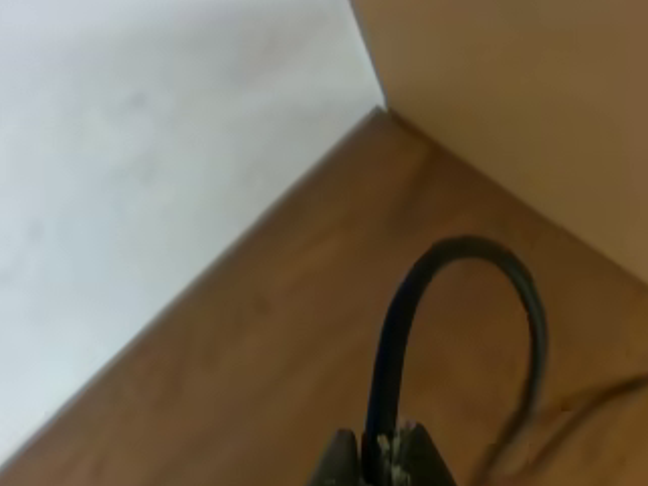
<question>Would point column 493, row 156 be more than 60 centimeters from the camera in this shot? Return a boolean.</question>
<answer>false</answer>
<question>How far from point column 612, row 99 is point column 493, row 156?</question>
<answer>13.9 centimeters or so.</answer>
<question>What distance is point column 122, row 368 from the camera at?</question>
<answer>It's about 49.7 centimeters away.</answer>
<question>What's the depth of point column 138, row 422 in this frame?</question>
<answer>Its depth is about 47.3 centimeters.</answer>
